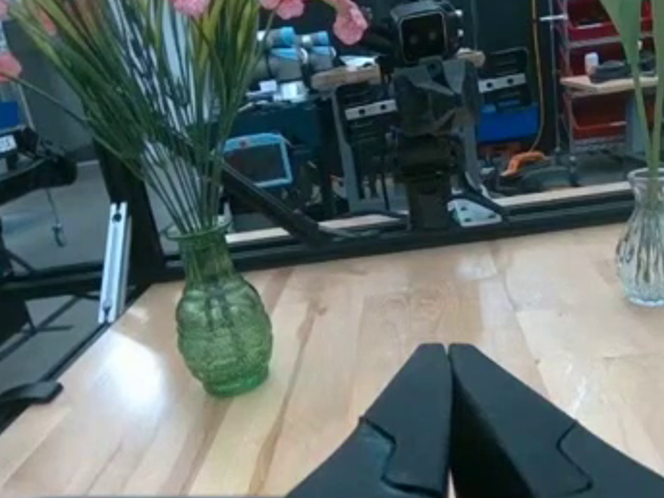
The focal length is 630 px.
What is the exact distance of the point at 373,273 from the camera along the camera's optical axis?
70.3cm

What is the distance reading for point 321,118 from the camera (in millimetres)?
2831

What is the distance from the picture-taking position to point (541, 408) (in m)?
0.08

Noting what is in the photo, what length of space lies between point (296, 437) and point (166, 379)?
0.550 feet

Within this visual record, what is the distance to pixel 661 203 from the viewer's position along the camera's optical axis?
483 mm

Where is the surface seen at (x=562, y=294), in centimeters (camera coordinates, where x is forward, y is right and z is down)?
(56.2, 21.6, 4.2)

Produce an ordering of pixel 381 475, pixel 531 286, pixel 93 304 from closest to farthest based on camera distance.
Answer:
1. pixel 381 475
2. pixel 531 286
3. pixel 93 304

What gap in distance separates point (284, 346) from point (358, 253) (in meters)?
0.23

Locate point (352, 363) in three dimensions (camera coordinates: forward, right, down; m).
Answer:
(0.512, 0.018, 0.094)

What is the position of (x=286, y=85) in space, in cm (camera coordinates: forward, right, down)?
(280.6, -19.2, -72.2)

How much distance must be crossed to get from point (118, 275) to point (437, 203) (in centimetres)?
38.0

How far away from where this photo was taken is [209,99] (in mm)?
443

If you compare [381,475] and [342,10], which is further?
[342,10]

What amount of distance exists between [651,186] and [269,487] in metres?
0.37

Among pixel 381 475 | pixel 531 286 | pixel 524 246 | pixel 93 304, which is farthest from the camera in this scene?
pixel 93 304

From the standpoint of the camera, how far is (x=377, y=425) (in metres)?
0.07

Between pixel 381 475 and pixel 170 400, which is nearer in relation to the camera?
pixel 381 475

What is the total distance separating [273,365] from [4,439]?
0.21 metres

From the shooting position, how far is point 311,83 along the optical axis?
2.71 m

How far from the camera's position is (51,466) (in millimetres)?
451

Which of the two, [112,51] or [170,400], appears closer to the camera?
[112,51]

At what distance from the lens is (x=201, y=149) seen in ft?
1.48

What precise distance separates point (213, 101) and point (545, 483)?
1.372ft
